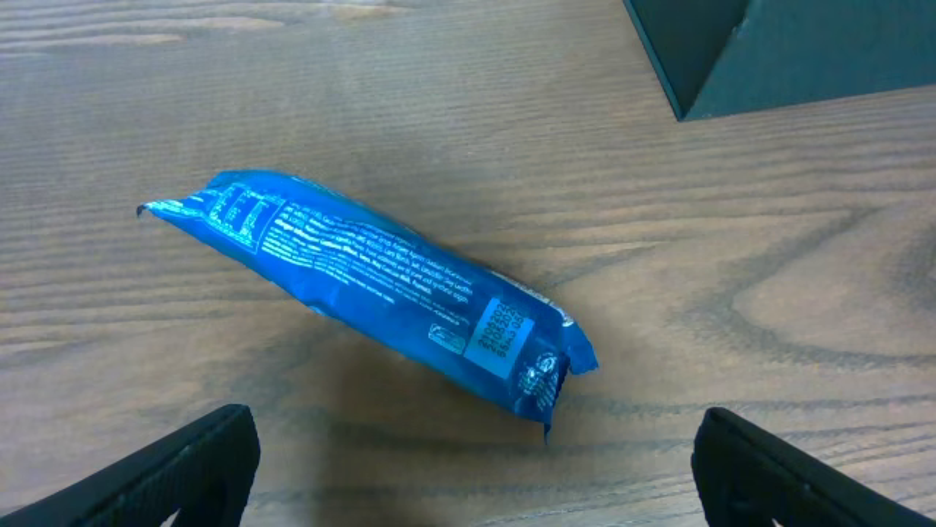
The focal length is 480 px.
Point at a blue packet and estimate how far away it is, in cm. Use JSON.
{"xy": [465, 321], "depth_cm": 16.5}
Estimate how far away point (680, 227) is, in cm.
22.5
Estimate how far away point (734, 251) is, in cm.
22.0
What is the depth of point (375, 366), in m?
0.199
